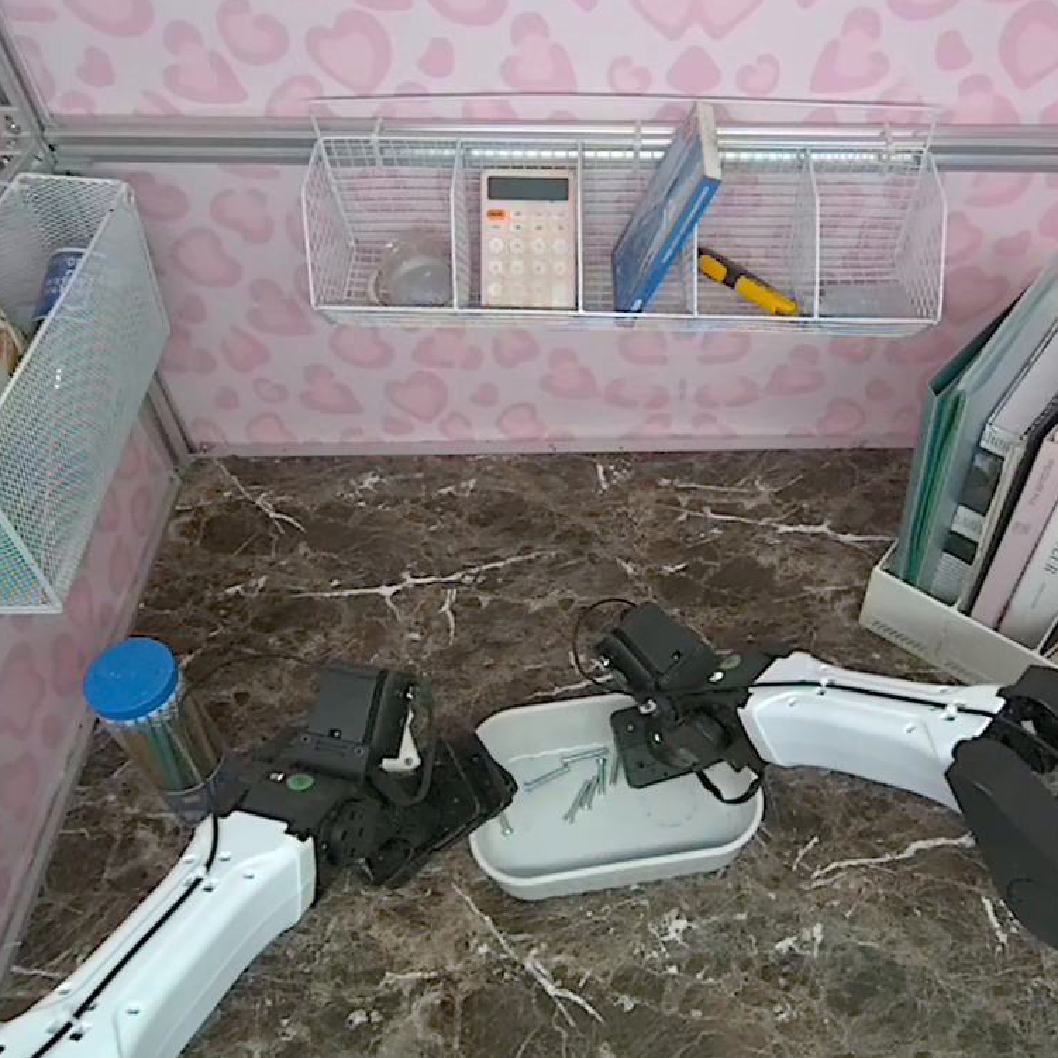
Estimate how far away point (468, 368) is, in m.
1.19
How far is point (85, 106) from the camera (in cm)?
95.7
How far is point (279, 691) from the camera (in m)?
1.03
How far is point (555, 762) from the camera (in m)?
0.98
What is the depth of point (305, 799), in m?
0.61
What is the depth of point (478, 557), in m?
1.14
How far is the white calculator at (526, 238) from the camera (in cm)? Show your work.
True span ≈ 12.7 cm
Edge pixels: (526, 168), (526, 307)
Span in the image = 307 - 168 = 139 px
Focal length ≈ 1050 px
Distance from the camera = focal length * true span / span in the image = 1050 * 12.7 / 139 = 95.9 cm
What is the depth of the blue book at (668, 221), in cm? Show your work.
True span ≈ 18.6 cm
Edge pixels: (619, 313), (717, 129)
Span in the image = sqrt((717 - 619)^2 + (313 - 129)^2) = 208 px
Distance from the camera = focal length * true span / span in the image = 1050 * 18.6 / 208 = 93.9 cm
